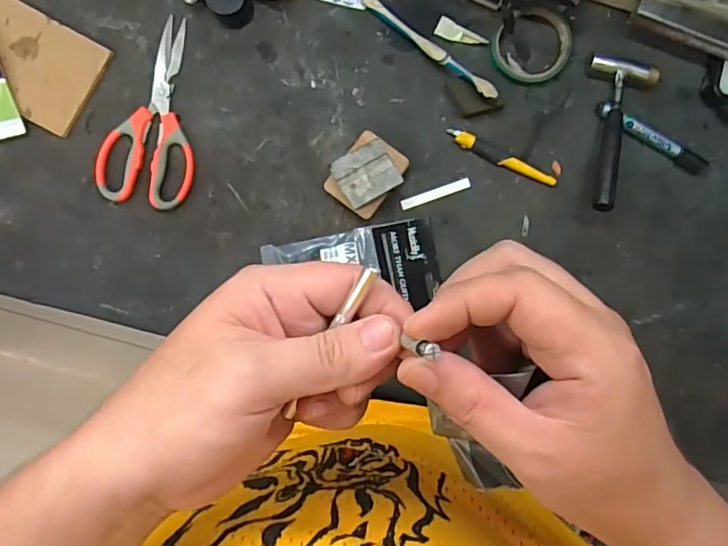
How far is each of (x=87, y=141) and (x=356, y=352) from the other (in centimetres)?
49.7

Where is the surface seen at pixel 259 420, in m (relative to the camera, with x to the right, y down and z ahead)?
(-0.041, 0.060, 0.231)

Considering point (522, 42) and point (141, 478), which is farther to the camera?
point (522, 42)

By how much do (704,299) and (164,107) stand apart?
2.105 feet

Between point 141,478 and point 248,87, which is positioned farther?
point 248,87

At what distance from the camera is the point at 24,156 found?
24.17 inches

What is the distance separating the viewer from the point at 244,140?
1.980 feet

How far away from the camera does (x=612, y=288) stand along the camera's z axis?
59.6 cm

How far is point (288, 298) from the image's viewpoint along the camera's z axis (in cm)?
25.0

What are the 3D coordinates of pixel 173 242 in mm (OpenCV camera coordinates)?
(-200, -34, 613)

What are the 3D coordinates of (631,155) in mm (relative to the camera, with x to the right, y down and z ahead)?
(310, -136, 587)

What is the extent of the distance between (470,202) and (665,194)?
23.0cm

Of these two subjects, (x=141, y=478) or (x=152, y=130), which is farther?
(x=152, y=130)

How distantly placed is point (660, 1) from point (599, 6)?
72 millimetres

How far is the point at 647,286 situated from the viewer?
58.9 centimetres

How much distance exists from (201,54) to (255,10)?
0.247 feet

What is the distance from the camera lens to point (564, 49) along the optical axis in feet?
1.904

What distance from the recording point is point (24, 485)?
241 mm

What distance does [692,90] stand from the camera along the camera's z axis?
1.916 feet

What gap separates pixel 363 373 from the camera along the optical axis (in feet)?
0.785

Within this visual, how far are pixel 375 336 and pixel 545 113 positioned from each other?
457 millimetres
